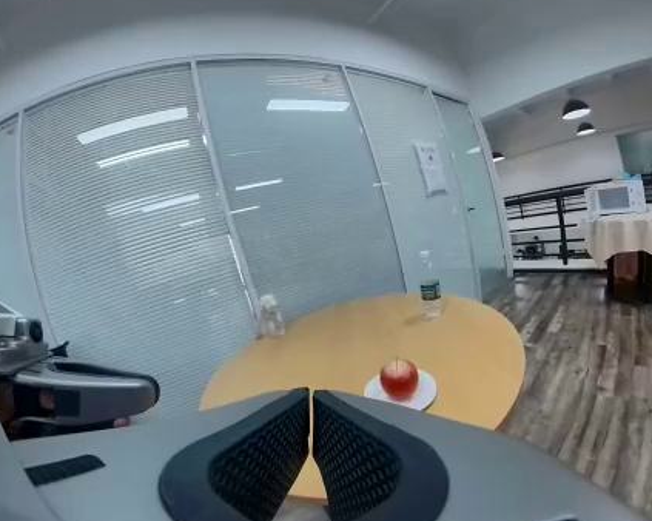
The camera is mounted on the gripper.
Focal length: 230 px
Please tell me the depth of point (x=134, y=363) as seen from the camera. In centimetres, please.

It's about 86.3 cm away.

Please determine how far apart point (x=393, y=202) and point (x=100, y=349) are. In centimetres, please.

About 199.3 cm.

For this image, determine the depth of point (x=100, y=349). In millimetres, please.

Point (x=100, y=349) sits about 786 mm away.

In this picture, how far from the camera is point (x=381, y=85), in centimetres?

Approximately 171.1 cm.

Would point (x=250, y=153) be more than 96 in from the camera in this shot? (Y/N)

N

